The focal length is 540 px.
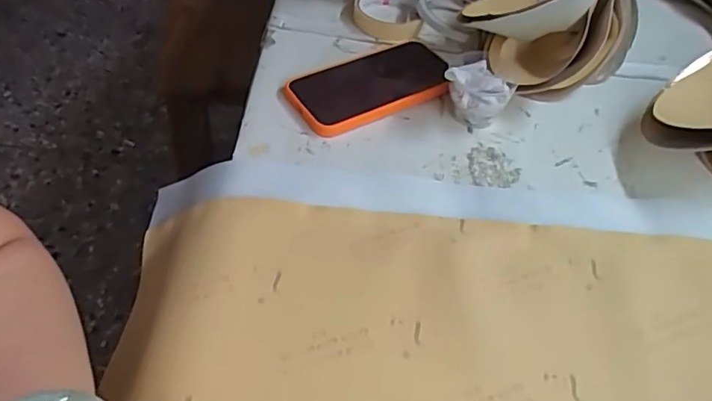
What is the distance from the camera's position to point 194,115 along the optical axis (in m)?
1.435

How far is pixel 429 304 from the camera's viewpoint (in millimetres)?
382

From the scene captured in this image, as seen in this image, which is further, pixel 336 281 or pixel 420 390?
pixel 336 281

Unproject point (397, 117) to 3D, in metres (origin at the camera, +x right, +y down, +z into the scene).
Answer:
(0.039, -0.080, 0.513)

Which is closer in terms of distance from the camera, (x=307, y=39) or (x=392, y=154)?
(x=392, y=154)

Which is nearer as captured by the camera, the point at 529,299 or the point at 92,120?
the point at 529,299

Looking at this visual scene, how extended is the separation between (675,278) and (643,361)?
0.258 ft

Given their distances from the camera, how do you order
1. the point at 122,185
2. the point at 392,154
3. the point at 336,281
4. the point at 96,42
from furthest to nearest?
1. the point at 96,42
2. the point at 122,185
3. the point at 392,154
4. the point at 336,281

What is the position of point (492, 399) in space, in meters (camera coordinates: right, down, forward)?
(0.083, 0.120, 0.344)

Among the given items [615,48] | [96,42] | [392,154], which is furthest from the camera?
[96,42]

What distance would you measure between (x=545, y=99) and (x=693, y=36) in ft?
0.850

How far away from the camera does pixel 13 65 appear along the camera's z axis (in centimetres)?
159.7

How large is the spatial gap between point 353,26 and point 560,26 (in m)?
0.225

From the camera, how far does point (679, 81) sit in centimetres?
52.0

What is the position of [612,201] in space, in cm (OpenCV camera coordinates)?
(21.5, -0.1, 46.3)

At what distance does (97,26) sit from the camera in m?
1.726

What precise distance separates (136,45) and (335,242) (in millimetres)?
1519

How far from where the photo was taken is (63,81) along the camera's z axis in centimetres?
155.1

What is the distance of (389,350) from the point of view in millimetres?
358

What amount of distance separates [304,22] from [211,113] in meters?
0.869

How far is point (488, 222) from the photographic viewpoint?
0.431 meters

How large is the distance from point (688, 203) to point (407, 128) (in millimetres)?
247

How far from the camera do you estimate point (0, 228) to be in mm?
308
